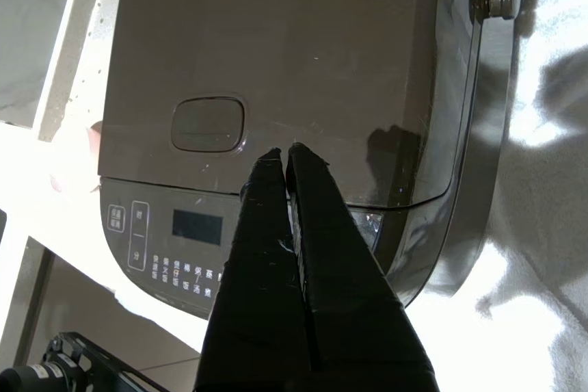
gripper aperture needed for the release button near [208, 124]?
3.4 centimeters
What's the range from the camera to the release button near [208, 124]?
26.3 centimeters
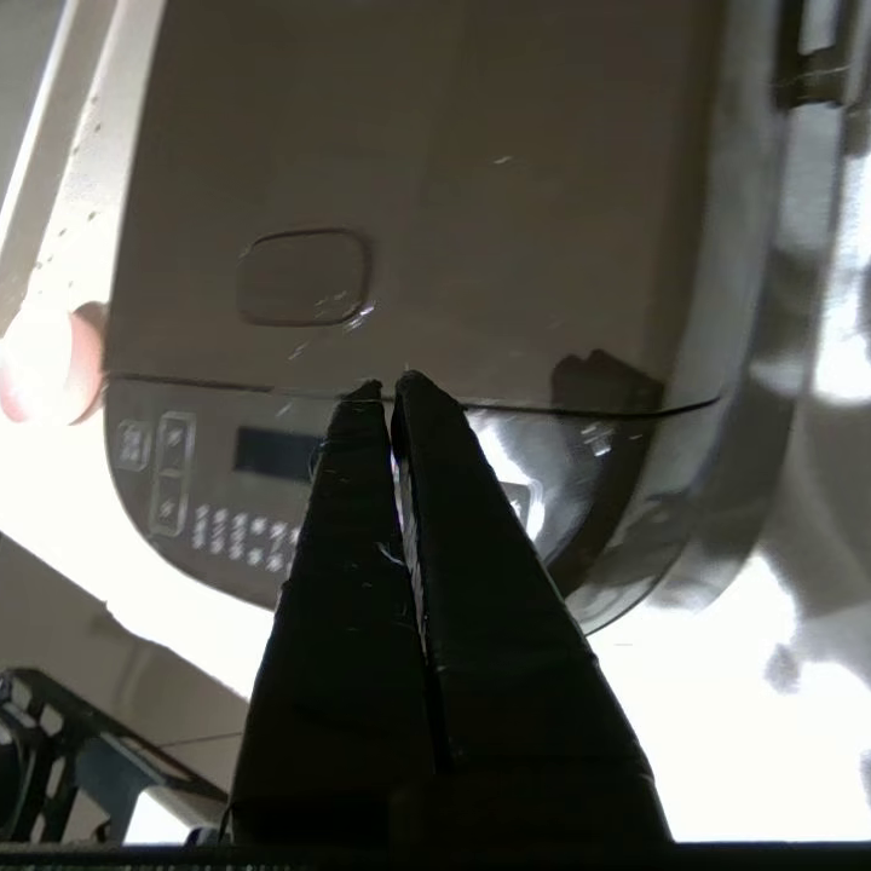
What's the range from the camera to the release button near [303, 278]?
26.8 centimeters
